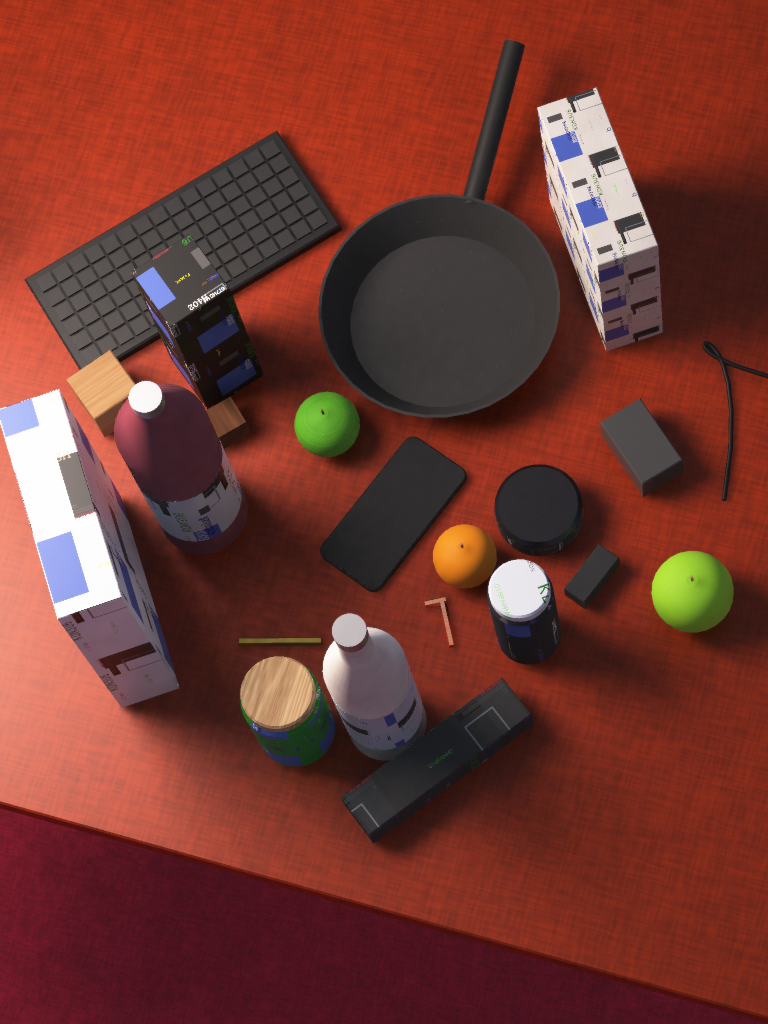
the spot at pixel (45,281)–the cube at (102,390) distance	0.16 meters.
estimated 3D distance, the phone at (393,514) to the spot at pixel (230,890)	0.97 meters.
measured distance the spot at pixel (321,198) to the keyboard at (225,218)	0.10 meters.
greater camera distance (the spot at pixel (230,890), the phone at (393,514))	The spot at pixel (230,890).
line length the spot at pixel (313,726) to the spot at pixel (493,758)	0.19 meters.
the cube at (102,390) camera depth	2.91 meters.
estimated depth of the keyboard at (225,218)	3.00 meters.
